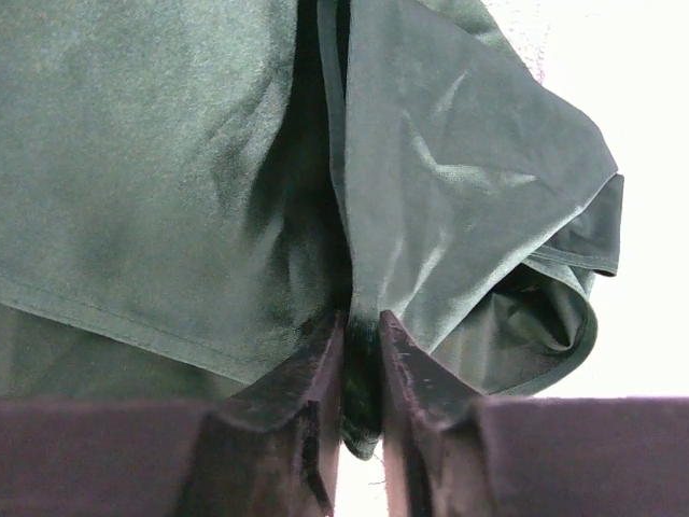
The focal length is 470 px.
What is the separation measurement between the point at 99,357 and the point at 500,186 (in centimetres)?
16.8

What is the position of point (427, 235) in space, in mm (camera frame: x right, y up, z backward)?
(33, 9, -183)

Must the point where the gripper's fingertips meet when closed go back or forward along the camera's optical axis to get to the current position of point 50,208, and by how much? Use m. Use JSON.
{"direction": "back", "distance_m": 0.021}

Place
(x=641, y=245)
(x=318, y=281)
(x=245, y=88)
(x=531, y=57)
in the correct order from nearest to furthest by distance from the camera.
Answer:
(x=245, y=88), (x=318, y=281), (x=531, y=57), (x=641, y=245)

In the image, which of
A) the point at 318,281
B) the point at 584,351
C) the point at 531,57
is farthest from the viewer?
the point at 531,57

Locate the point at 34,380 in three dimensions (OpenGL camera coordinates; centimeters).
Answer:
(-8.6, -3.4, -13.2)

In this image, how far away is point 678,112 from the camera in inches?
18.85

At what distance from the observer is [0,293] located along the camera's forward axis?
0.406 ft

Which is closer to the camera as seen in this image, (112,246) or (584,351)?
(112,246)

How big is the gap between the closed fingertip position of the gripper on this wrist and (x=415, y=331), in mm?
33

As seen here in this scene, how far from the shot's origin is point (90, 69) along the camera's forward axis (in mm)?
129

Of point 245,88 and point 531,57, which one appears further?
point 531,57

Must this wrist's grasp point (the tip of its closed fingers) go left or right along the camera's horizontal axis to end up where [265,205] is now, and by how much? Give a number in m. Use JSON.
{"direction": "left", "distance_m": 0.033}

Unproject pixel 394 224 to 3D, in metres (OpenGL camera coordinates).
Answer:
(0.018, 0.012, -0.168)

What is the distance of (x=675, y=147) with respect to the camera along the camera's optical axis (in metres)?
0.49

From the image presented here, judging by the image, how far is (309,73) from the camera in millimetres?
164

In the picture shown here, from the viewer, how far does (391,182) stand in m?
0.17

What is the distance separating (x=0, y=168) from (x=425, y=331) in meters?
0.14

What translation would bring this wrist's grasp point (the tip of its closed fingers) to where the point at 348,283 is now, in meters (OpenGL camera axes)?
(-0.004, 0.010, -0.032)

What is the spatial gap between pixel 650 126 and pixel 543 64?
0.23m

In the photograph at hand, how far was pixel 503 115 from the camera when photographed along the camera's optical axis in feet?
0.69

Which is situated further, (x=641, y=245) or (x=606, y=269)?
(x=641, y=245)

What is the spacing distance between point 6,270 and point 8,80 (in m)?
0.05

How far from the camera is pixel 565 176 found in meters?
0.23

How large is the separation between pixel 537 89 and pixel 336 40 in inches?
4.67

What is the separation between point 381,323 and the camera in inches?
5.15

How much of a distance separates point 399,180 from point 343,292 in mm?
48
